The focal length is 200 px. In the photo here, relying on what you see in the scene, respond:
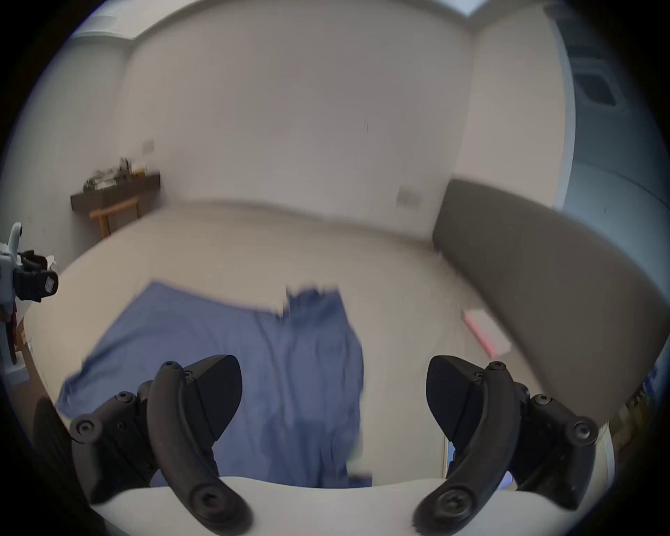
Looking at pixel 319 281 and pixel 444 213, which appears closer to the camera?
pixel 319 281

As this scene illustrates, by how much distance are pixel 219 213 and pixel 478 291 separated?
5.035 ft

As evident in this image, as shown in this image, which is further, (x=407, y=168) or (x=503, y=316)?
(x=407, y=168)

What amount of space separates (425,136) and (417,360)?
1.319m

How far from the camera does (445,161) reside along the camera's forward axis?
1.109 metres

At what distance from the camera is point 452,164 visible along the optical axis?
1.112m

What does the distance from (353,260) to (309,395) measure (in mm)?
621

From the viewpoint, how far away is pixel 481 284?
2.580 ft

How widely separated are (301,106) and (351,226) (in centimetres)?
87.1

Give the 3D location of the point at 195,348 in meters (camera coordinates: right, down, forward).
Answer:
(-0.319, 0.182, 0.357)

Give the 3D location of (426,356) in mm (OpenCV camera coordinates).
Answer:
(250, 241, 471)

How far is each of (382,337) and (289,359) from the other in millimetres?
259

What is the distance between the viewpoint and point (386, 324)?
0.563 metres

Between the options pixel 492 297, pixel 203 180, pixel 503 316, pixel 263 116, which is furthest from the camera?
pixel 203 180

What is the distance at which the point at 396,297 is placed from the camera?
692 millimetres

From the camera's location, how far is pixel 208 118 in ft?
3.106

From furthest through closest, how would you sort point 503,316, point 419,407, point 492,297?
point 492,297 > point 503,316 > point 419,407

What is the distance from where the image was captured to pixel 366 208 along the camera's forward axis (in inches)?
51.44

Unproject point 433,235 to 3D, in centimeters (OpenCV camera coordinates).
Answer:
(72.0, -24.2, 132.3)

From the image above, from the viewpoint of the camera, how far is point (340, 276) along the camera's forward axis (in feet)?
2.434

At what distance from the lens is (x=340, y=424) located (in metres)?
0.295

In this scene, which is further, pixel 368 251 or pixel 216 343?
pixel 368 251

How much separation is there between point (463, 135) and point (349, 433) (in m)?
1.678
